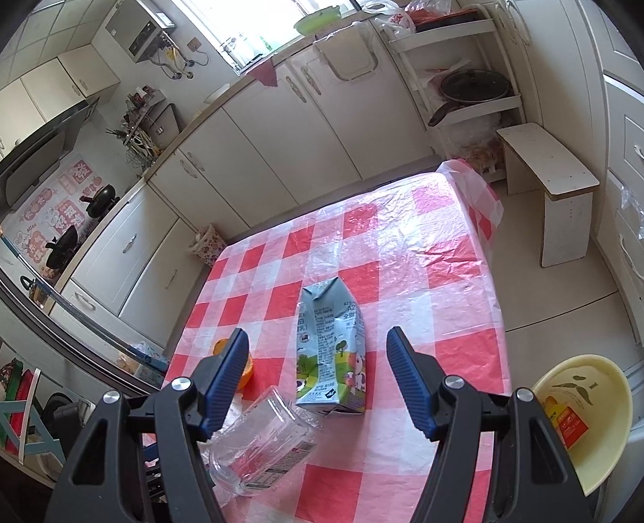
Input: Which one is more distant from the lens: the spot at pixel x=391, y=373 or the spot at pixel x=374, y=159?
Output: The spot at pixel x=374, y=159
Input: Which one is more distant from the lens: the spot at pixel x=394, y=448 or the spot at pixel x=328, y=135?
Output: The spot at pixel x=328, y=135
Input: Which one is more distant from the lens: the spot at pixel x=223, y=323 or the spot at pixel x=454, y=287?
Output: The spot at pixel x=223, y=323
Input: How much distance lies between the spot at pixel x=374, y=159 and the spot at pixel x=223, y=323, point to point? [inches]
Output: 38.1 inches
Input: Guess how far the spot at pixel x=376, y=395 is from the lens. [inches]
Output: 7.7 inches
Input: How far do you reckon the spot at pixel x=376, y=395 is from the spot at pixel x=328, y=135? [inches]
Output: 41.5 inches
